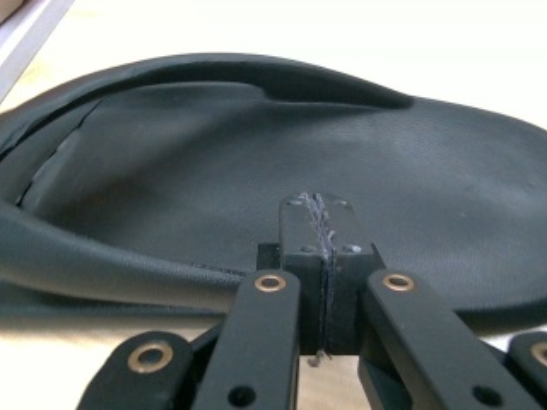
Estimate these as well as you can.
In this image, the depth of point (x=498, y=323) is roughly eleven centimetres.
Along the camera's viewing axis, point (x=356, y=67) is nineteen centimetres out.
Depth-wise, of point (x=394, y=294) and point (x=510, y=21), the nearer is point (x=394, y=294).
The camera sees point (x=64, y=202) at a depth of eighteen centimetres.
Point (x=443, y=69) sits eighteen centimetres from the camera.
